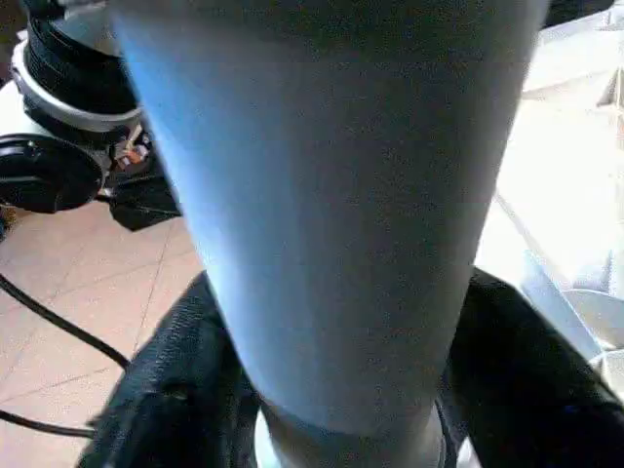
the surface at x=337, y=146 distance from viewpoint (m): 0.04
